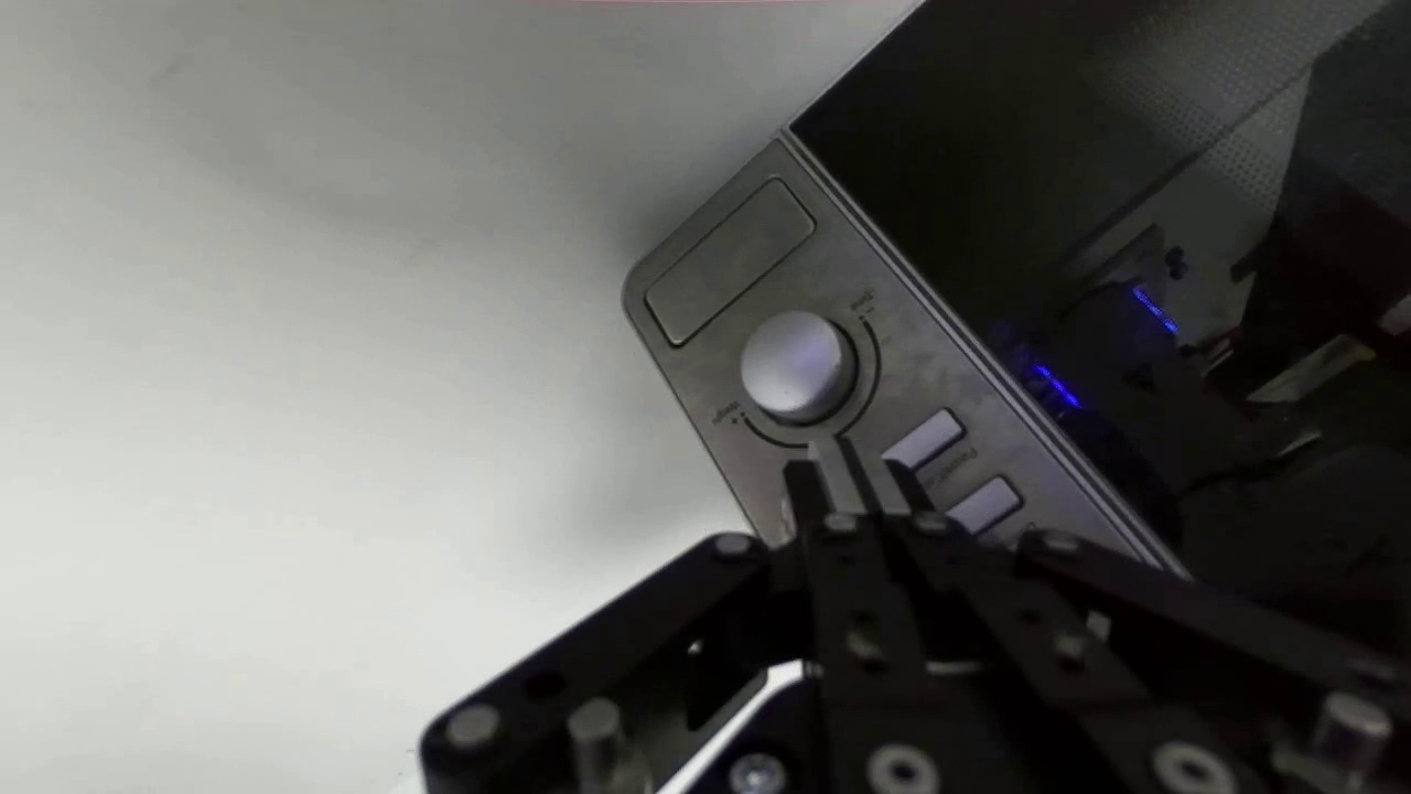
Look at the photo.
Q: To shift the view from the large rectangular button near (766, 227) toward the wide rectangular button near (992, 503), should the camera pan left or right?
A: right
Q: If a printer prints this photo starting from its top edge, which of the large rectangular button near (766, 227) or the wide rectangular button near (992, 503) gets printed first?
A: the large rectangular button
Q: In a horizontally flipped copy of this image, which side of the large rectangular button near (766, 227) would the wide rectangular button near (992, 503) be on, left or right?
A: left
